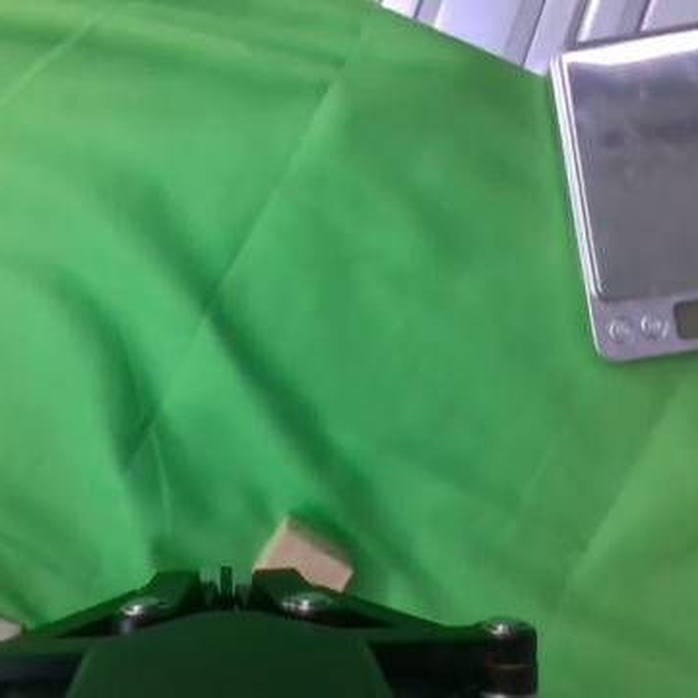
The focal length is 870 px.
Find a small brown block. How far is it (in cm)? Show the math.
Position in the image: (299, 551)
Endpoints: (270, 541), (348, 580)
Size in pixels = sqrt((348 - 270)^2 + (580 - 541)^2) = 87 px
Real size ≈ 3.3 cm
Depth = focal length * real size / size in pixels = 870 * 3.3 / 87 = 33.0 cm
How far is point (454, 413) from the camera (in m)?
0.357
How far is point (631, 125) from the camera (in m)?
0.345
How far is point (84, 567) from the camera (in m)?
0.366
